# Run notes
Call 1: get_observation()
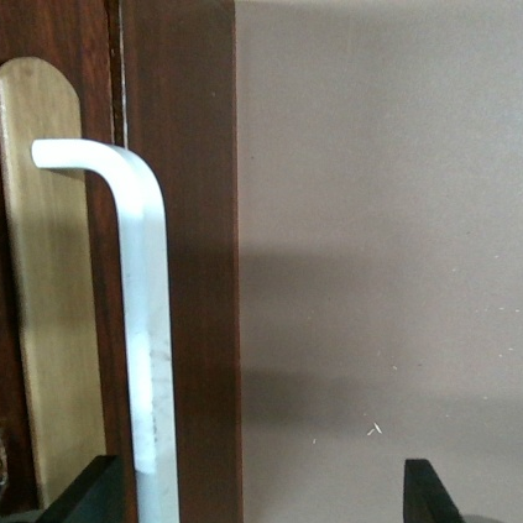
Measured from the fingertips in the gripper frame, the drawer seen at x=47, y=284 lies 59 mm left, 69 mm up and 23 mm back.
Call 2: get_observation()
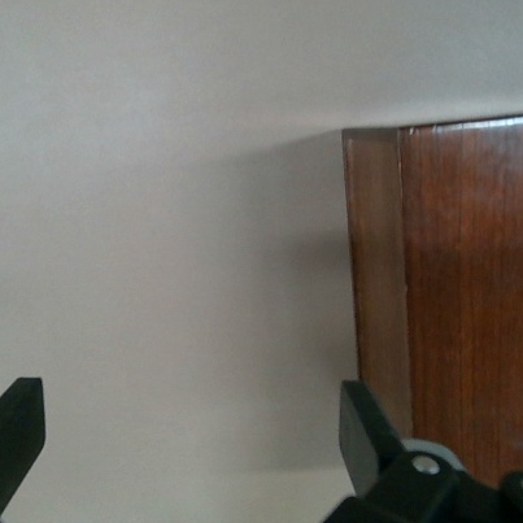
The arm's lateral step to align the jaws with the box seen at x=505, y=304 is 209 mm right.
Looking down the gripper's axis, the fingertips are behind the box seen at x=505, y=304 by 188 mm.
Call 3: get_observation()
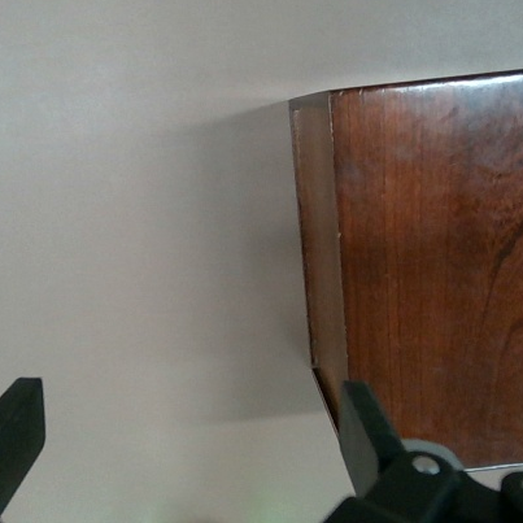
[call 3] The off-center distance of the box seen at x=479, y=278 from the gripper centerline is 220 mm right.
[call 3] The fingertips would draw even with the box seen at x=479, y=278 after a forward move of 247 mm.
